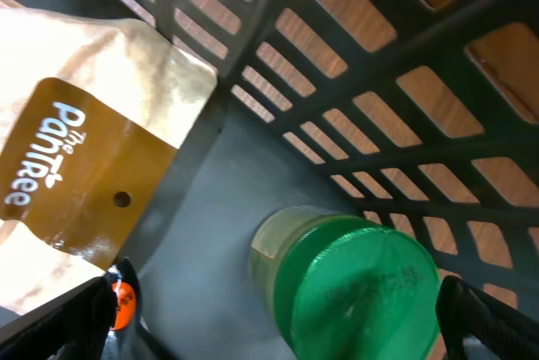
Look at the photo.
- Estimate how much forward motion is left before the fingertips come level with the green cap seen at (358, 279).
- 1.6 centimetres
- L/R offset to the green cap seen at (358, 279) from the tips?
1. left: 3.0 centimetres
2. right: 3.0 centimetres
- 2
